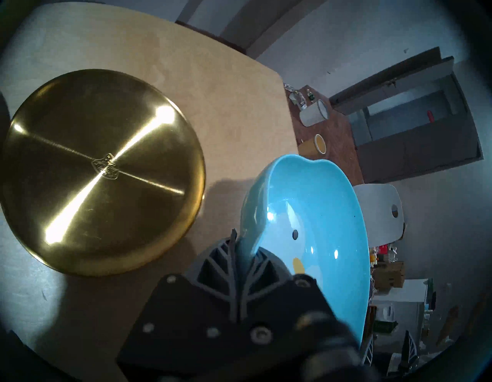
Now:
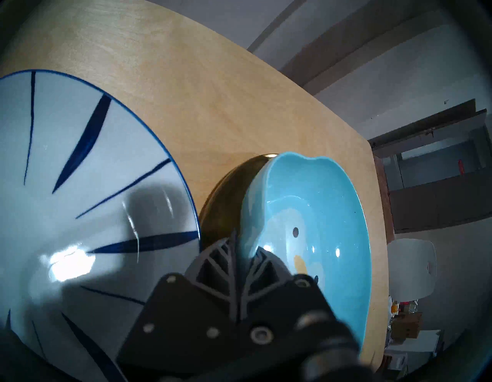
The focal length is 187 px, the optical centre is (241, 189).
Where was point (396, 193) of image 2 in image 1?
[364, 147]
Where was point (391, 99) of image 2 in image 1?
[345, 50]
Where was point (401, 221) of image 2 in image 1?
[371, 174]
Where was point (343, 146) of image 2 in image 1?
[226, 70]
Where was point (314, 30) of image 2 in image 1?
out of view
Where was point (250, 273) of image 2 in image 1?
on the gripper
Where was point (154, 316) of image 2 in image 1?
on the gripper
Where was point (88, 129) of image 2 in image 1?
out of view
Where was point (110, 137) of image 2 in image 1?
out of view
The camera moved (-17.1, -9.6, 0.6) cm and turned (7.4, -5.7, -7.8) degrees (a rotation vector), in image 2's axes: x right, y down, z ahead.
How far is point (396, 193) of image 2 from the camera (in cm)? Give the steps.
In image 1: (364, 147)
Lens distortion: too large to triangulate
Depth: about 304.5 cm
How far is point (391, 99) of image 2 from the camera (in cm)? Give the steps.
In image 1: (345, 50)
Lens distortion: too large to triangulate
Depth: about 166.3 cm
